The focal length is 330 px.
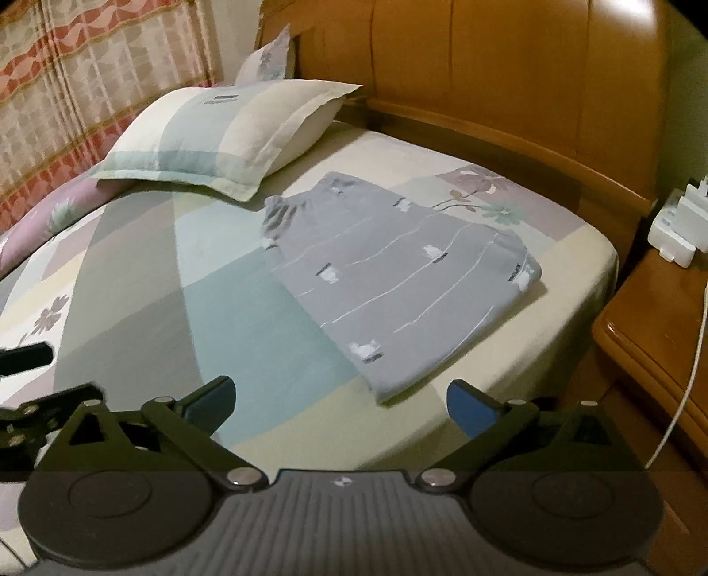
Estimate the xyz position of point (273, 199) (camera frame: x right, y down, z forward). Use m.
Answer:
(-0.097, -0.141, 0.423)

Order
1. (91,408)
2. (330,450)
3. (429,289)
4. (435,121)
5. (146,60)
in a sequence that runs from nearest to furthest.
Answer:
(91,408) < (330,450) < (429,289) < (435,121) < (146,60)

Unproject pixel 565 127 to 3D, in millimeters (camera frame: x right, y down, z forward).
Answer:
(299, -238, 322)

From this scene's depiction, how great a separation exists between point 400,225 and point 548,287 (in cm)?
17.5

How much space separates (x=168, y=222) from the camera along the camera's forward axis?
0.538 metres

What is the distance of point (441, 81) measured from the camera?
481 millimetres

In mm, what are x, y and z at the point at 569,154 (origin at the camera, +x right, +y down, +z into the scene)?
(303, -200, 333)

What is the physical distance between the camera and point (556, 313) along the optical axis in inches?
10.16

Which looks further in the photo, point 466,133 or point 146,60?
point 146,60

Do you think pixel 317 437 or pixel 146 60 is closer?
pixel 317 437

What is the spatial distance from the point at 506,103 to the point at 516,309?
348 mm

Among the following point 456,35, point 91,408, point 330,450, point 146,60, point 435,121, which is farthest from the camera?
point 146,60

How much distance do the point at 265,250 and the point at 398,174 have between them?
0.250 metres

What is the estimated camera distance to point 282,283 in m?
0.337

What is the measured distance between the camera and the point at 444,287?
0.286m

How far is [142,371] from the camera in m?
0.286

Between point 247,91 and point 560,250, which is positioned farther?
point 247,91

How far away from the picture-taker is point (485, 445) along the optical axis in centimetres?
6.5

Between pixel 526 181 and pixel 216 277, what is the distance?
18.17 inches

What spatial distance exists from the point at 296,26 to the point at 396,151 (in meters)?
0.791

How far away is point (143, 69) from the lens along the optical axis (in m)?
1.580

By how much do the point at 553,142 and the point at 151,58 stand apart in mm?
2602

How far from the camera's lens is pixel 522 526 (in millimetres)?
38
